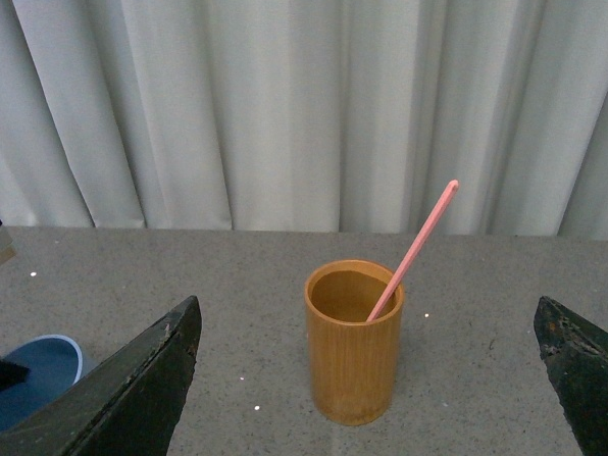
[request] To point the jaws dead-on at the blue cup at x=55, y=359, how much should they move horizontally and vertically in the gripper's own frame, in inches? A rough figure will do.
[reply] left 9 inches / down 8 inches
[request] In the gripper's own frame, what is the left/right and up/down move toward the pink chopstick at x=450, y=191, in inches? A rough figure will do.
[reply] right 3 inches / down 2 inches
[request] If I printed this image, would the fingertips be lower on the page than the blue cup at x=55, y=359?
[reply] no
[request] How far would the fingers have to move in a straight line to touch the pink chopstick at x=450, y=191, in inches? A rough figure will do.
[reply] around 8 inches
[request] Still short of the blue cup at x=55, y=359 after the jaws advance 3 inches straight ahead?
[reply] yes
